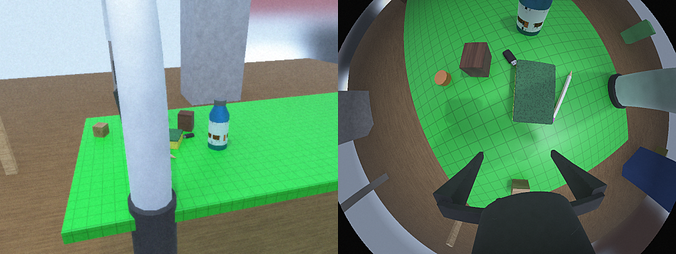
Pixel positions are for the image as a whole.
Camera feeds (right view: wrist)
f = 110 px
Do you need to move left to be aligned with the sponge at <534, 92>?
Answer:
no
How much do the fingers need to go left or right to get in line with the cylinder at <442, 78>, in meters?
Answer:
left: 0.135 m
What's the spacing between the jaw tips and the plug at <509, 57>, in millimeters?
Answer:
166 mm
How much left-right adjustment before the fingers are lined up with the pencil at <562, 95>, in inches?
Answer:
right: 3.3 in
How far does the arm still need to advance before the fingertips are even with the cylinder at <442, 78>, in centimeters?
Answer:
2.9 cm
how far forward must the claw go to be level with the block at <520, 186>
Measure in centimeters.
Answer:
1.9 cm
